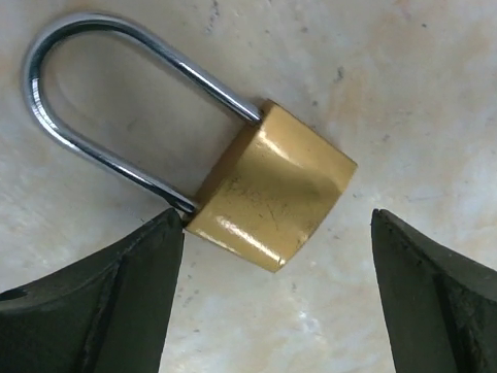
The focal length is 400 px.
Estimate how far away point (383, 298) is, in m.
0.131
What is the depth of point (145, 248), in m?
0.108
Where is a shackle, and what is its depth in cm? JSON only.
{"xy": [78, 24], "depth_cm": 12.1}
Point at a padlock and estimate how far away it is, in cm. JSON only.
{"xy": [280, 178], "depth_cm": 14.6}
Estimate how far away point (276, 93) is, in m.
0.151
